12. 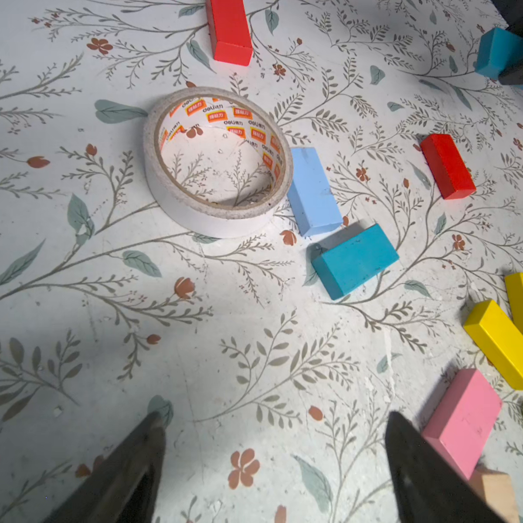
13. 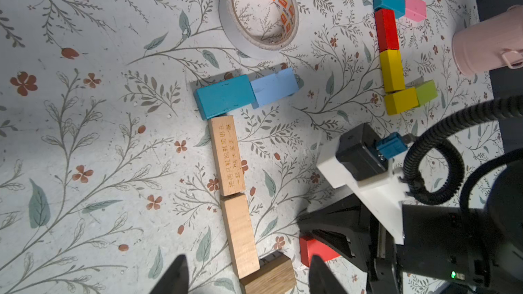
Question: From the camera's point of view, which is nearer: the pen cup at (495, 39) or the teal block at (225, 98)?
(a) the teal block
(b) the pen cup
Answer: a

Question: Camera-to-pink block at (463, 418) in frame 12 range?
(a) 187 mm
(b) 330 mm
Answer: a

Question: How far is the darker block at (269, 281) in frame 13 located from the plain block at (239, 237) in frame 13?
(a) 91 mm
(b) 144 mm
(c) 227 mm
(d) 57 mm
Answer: d

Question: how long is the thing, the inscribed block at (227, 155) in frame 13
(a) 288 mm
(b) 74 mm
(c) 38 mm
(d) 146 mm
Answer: b

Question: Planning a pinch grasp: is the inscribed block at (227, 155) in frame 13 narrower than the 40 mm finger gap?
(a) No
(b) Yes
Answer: b

